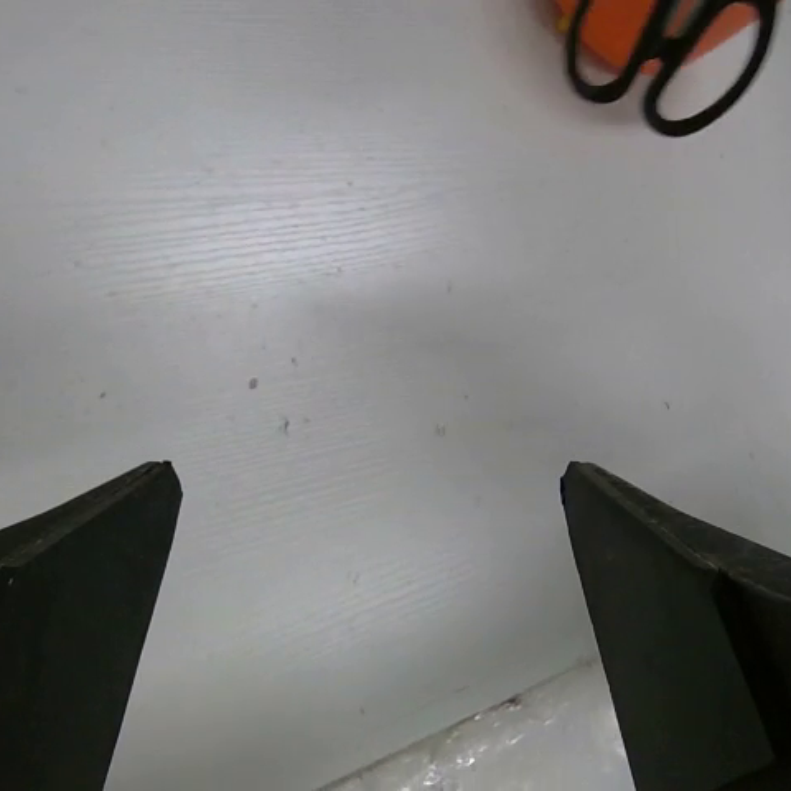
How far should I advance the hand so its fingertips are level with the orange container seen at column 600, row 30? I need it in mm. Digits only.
359

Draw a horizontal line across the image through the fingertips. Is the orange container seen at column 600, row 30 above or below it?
above

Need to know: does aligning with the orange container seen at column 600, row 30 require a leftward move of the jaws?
no

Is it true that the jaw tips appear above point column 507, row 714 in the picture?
yes

